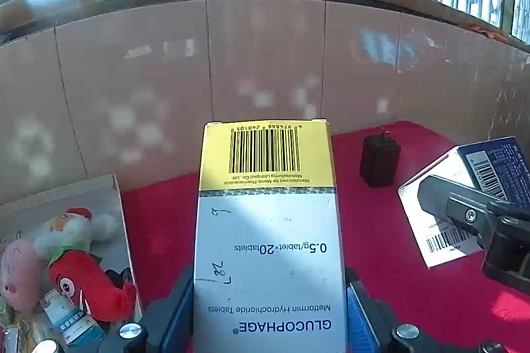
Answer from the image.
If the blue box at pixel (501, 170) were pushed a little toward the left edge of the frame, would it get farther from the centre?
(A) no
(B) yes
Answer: (A) no
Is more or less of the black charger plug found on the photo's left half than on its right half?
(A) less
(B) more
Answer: (A) less
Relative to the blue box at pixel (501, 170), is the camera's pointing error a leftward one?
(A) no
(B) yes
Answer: (B) yes
